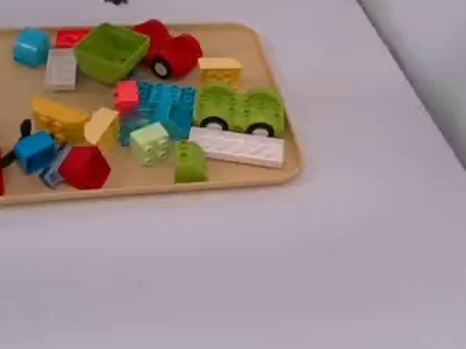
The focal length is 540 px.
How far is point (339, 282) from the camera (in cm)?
45.9
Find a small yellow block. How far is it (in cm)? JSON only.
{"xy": [102, 130], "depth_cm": 51.2}
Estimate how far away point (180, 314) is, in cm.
42.5
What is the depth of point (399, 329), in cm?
43.4
